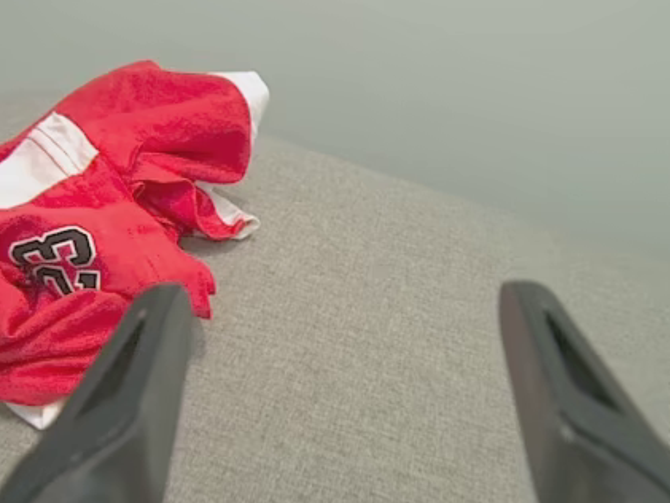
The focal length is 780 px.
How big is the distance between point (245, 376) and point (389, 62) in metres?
0.526

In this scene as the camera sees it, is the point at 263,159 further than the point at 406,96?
No

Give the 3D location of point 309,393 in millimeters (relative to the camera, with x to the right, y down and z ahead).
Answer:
(-10, 56, 307)

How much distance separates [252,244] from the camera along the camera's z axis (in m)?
0.393

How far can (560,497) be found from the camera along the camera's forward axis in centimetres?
7.9

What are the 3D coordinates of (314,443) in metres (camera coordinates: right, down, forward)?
(-0.007, 0.070, 0.286)

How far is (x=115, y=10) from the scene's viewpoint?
2.624 ft

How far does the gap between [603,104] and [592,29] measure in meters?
0.074

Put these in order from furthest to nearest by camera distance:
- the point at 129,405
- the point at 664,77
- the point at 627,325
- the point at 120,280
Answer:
the point at 664,77 > the point at 627,325 > the point at 120,280 > the point at 129,405

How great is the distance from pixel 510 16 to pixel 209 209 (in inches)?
17.73

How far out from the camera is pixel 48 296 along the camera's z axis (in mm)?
288

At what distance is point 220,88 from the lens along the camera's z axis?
0.385 m

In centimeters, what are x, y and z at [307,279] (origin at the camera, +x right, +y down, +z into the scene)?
(-1.3, 1.4, 37.7)

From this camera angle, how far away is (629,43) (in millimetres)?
719

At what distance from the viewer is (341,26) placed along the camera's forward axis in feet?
2.505

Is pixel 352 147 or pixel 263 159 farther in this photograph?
pixel 352 147

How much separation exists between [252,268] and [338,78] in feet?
1.494

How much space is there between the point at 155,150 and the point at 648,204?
584 mm

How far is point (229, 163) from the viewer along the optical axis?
392 mm

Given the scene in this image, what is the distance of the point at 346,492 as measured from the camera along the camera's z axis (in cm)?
27.2

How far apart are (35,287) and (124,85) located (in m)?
0.157

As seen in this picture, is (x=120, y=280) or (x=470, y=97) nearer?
(x=120, y=280)

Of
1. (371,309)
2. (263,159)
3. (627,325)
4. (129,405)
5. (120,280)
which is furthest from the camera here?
(263,159)
